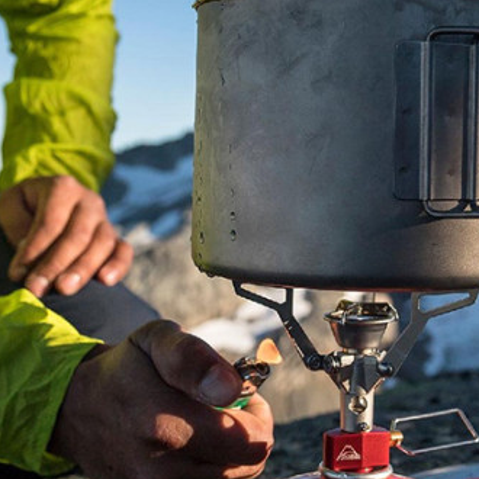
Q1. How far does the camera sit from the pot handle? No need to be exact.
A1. 626 millimeters.

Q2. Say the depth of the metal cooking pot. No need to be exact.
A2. 627 millimeters.

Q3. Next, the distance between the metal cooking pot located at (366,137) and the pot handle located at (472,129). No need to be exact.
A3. 47 millimeters.

